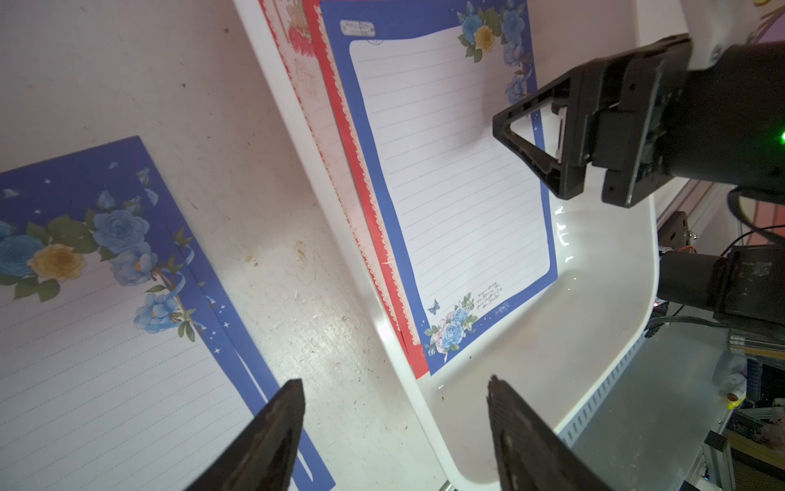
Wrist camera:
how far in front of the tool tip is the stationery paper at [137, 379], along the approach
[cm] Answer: approx. 3.8 centimeters
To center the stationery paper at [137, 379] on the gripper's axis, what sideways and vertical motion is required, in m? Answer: left by 0.139 meters; down by 0.041 meters
